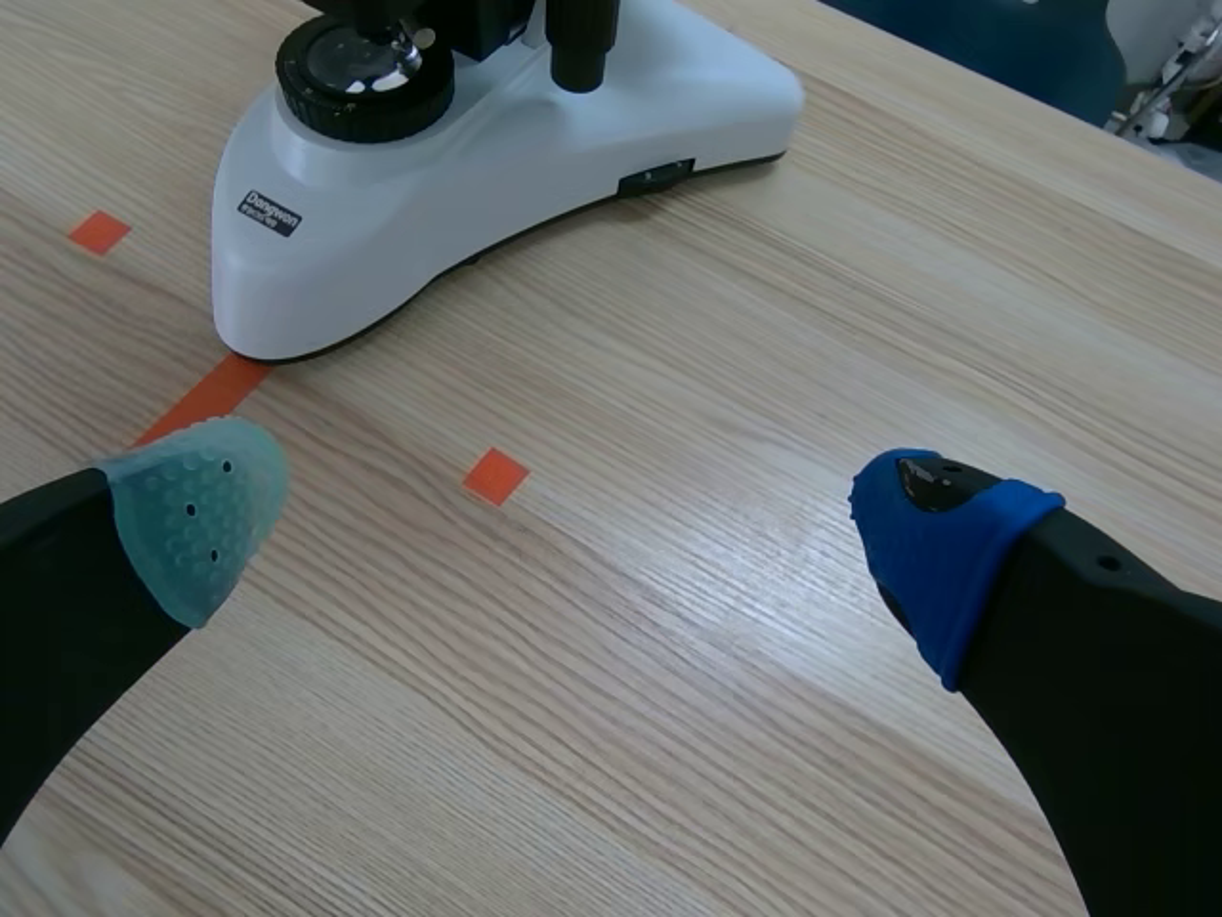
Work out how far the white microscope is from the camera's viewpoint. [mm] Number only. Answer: 274
